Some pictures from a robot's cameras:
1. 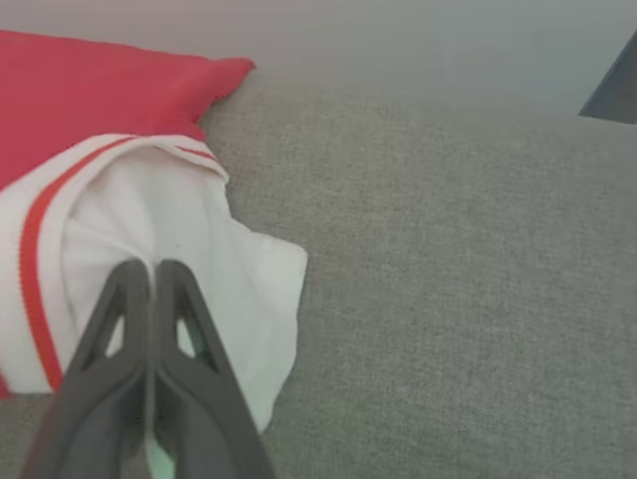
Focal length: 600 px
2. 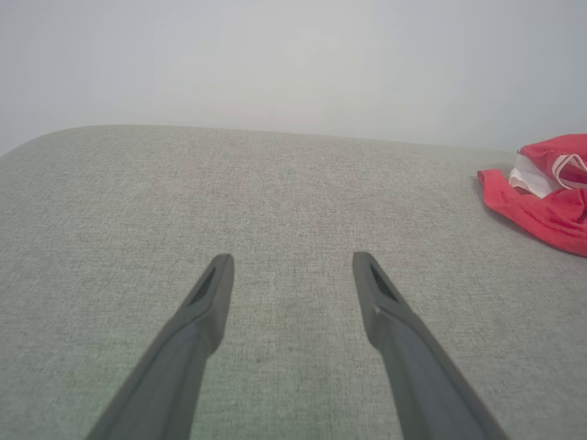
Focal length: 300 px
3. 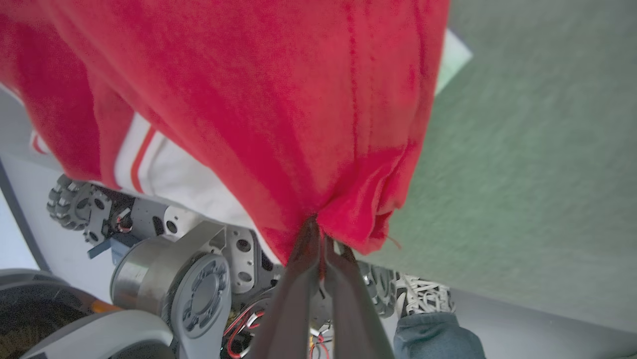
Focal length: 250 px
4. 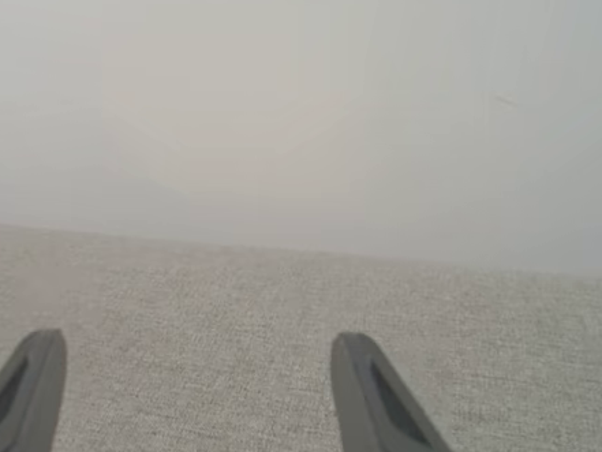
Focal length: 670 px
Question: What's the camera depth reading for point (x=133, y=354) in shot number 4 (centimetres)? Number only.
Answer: 25.1

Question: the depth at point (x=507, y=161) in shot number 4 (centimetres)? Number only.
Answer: 48.3

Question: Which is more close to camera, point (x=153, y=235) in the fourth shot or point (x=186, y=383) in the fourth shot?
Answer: point (x=186, y=383) in the fourth shot

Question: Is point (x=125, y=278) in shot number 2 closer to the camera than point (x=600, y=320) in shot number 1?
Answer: Yes.

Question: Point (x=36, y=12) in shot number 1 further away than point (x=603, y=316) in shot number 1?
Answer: Yes.

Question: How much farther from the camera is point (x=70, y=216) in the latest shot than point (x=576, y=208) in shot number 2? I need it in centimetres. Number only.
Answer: 31.2

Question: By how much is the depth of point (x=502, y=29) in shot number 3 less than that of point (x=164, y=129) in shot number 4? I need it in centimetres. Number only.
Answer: 43.4

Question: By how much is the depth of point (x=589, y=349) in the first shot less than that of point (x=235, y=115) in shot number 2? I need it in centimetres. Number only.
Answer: 29.0

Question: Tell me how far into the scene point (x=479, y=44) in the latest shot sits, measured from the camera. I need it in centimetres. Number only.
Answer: 44.9

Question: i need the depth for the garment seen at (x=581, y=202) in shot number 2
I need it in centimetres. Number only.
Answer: 23.3

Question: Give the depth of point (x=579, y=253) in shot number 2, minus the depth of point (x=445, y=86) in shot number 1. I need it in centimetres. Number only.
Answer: -29.8

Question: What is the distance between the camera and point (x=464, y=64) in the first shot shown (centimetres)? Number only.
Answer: 49.2

